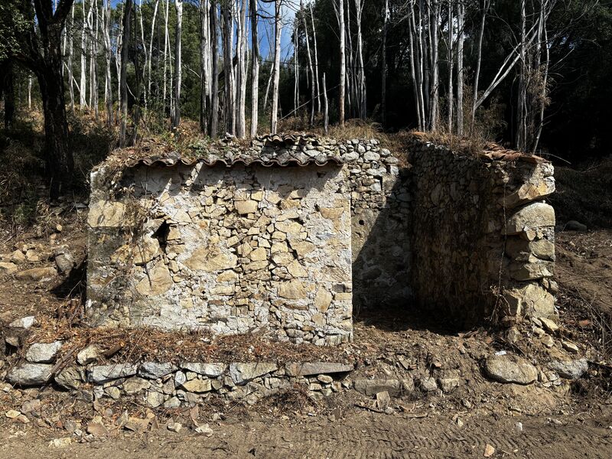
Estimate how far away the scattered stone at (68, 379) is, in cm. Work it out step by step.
Edges: (54, 378), (82, 378)
True span: about 31.3 cm
Span in the image = 82 - 54 = 28 px
Focal length: about 420 px
Distance from the camera = focal length * true span / span in the image = 420 * 31.3 / 28 = 469.5 cm
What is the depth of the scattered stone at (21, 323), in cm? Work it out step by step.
Edges: (9, 327), (35, 318)
True span: about 32.7 cm
Span in the image = sqrt((35 - 9)^2 + (327 - 318)^2) = 28 px
Distance from the camera = focal length * true span / span in the image = 420 * 32.7 / 28 = 490.5 cm
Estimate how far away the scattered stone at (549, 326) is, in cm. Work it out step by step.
Edges: (541, 317), (556, 332)
True span: about 25.5 cm
Span in the image = sqrt((556 - 541)^2 + (332 - 317)^2) = 21 px
Distance from the camera = focal length * true span / span in the image = 420 * 25.5 / 21 = 510.0 cm
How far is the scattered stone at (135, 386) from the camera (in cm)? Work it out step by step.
Edges: (124, 392), (149, 382)
True span: about 30.3 cm
Span in the image = sqrt((149 - 124)^2 + (392 - 382)^2) = 27 px
Distance from the camera = focal length * true span / span in the image = 420 * 30.3 / 27 = 471.3 cm
